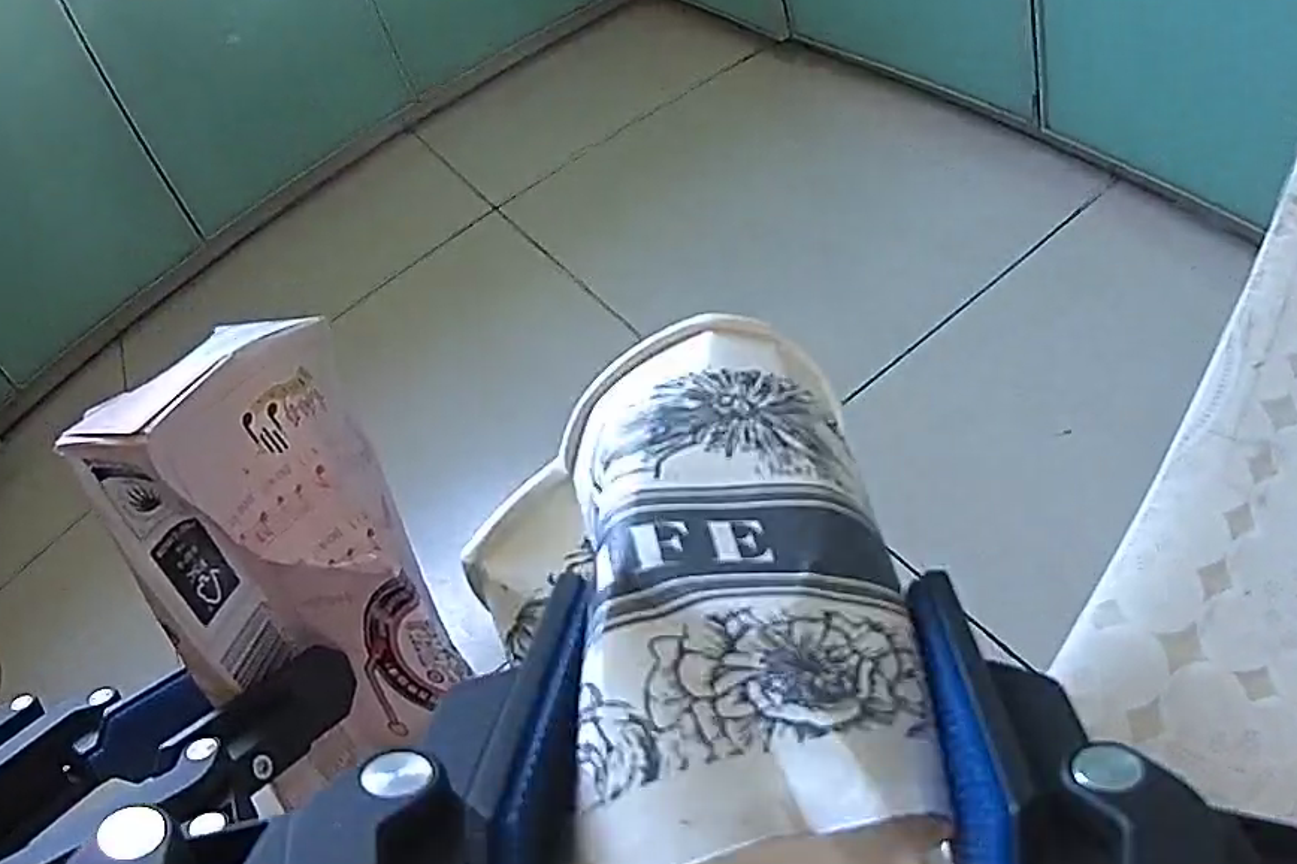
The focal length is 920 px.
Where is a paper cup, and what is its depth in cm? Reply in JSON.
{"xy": [764, 813], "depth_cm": 7.9}
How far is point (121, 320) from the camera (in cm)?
118.3
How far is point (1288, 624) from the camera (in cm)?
14.4
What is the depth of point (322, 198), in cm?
128.4
